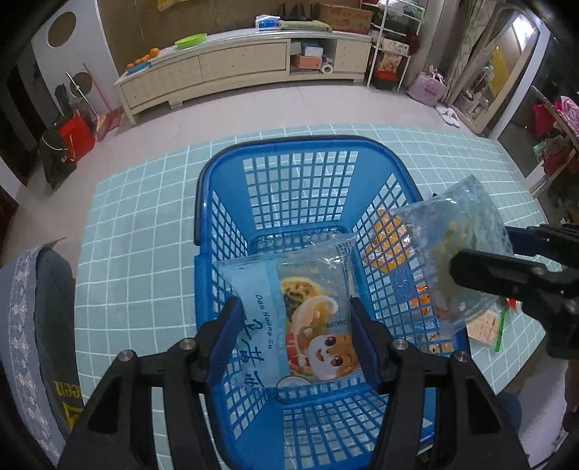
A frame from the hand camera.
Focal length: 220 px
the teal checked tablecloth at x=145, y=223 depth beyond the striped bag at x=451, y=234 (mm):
186
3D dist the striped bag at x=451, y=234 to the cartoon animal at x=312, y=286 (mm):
79
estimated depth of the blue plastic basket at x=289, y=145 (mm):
174
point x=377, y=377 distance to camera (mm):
64
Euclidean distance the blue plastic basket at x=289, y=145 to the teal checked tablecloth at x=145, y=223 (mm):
245
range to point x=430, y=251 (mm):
100
